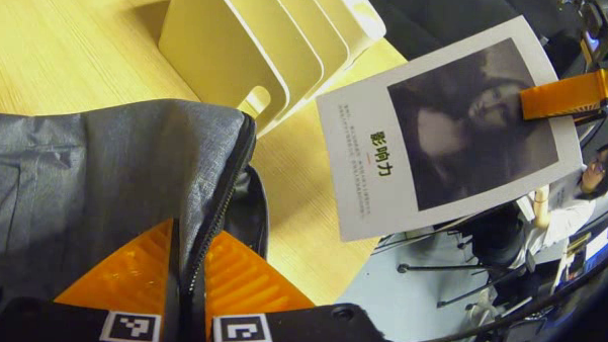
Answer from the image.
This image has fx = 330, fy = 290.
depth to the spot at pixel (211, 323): 8 centimetres.
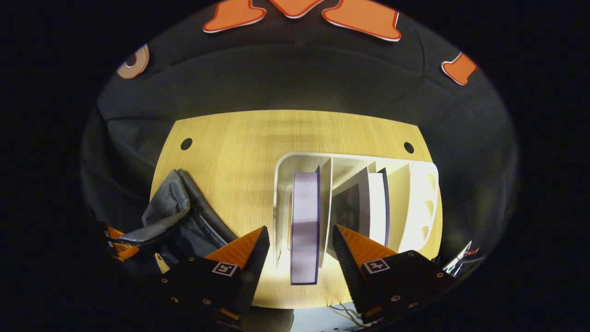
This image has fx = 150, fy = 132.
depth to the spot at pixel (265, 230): 15 centimetres.
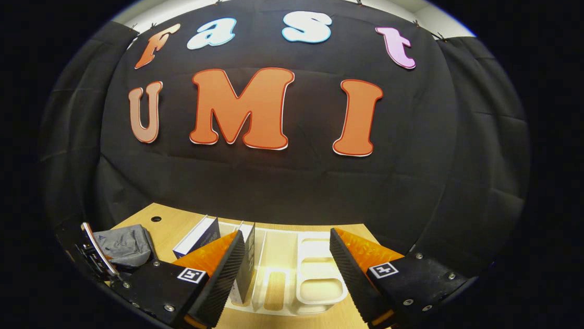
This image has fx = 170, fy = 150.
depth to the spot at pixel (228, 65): 48 centimetres.
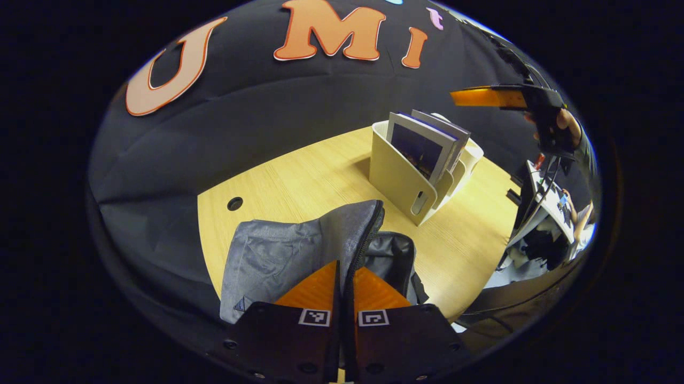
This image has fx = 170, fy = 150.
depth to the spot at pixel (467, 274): 28 centimetres.
